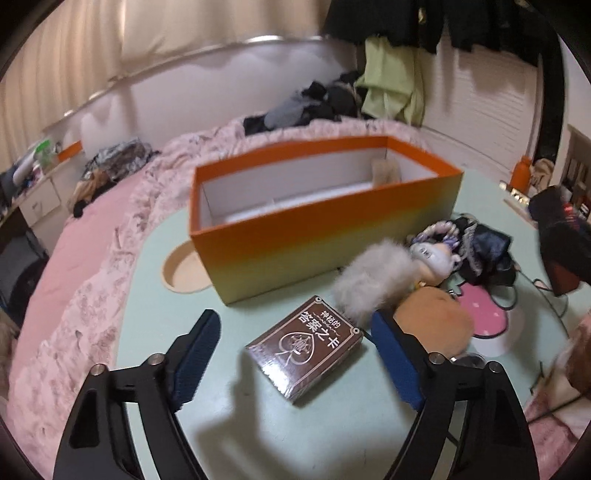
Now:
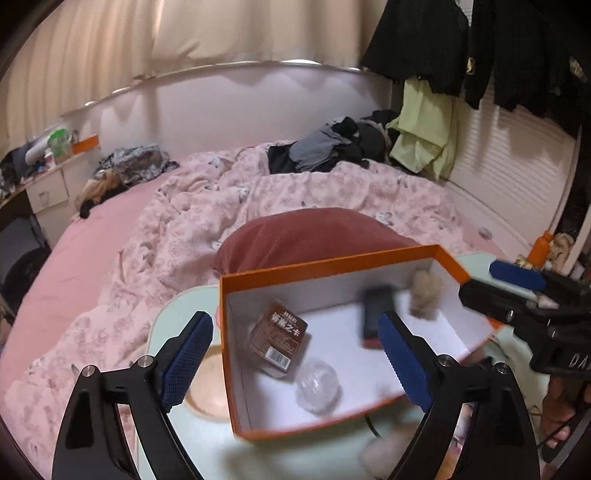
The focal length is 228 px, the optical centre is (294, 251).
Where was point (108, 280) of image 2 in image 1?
[106, 253]
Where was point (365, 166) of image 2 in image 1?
[336, 120]
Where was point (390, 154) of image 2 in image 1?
[362, 110]
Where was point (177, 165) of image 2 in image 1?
[160, 153]
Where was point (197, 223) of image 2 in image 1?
[183, 184]
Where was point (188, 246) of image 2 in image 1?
[176, 202]
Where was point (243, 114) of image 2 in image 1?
[216, 95]
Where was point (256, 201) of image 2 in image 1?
hidden
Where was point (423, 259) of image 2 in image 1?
[375, 148]
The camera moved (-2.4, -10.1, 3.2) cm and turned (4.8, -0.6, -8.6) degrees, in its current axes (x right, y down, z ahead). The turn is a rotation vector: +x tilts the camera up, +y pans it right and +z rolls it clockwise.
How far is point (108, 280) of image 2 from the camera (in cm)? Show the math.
Match in image 1: (106, 253)
Lens distortion: too large to triangulate
Estimated depth ≈ 41.3 cm
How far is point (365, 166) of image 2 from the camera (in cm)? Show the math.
Match in image 1: (336, 120)
Lens distortion: too large to triangulate
Estimated depth ≈ 91.8 cm
